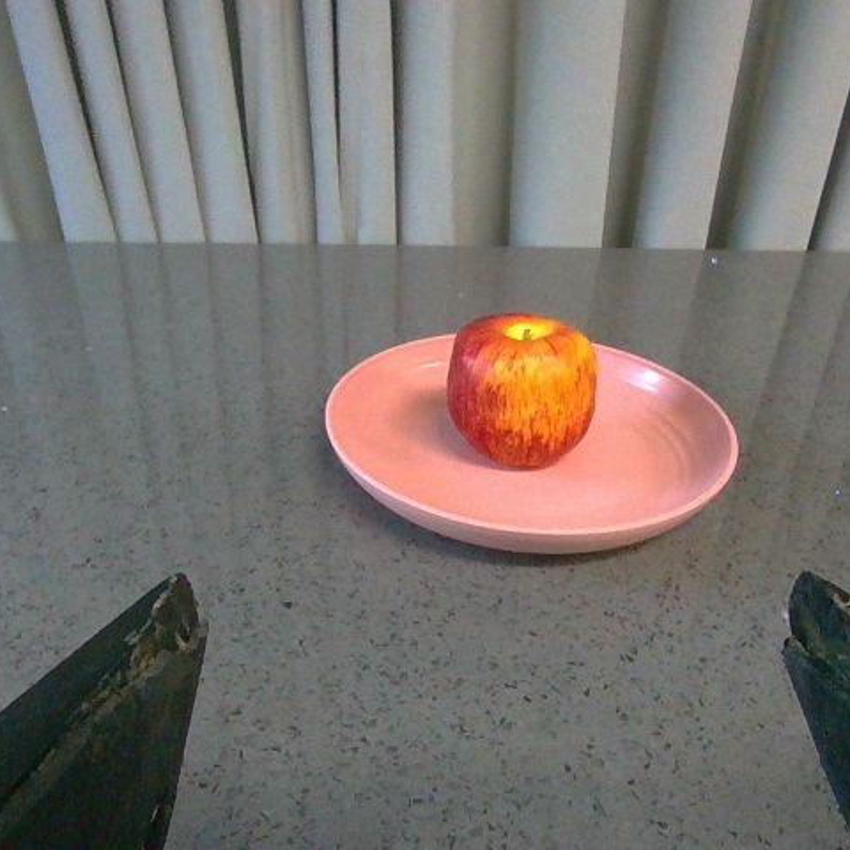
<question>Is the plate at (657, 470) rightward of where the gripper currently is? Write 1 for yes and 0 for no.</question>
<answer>1</answer>
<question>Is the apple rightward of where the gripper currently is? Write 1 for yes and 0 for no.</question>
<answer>1</answer>
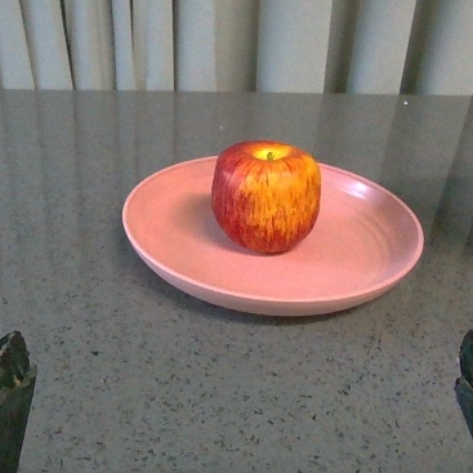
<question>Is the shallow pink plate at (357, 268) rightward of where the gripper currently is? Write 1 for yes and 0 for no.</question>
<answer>1</answer>
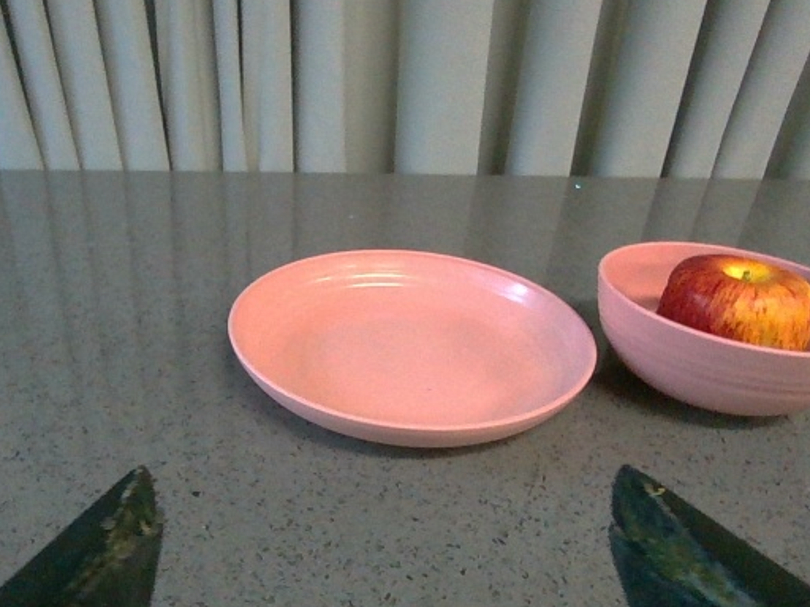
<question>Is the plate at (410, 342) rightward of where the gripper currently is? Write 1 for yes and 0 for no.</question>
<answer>1</answer>
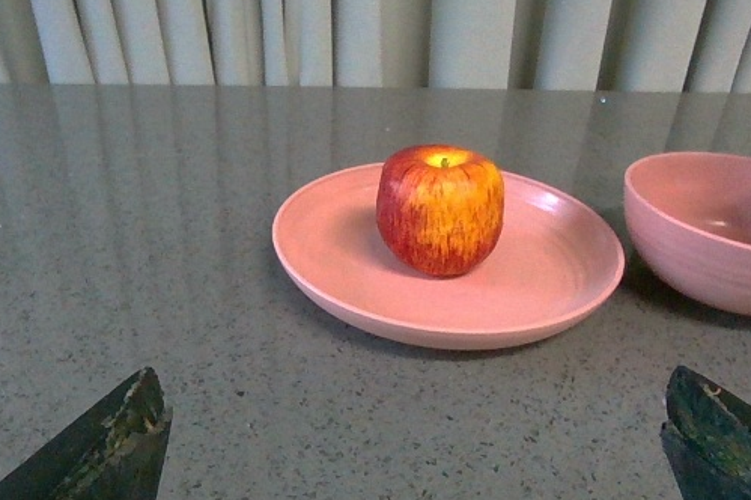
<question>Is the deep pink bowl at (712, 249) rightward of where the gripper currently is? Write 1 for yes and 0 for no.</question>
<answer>1</answer>
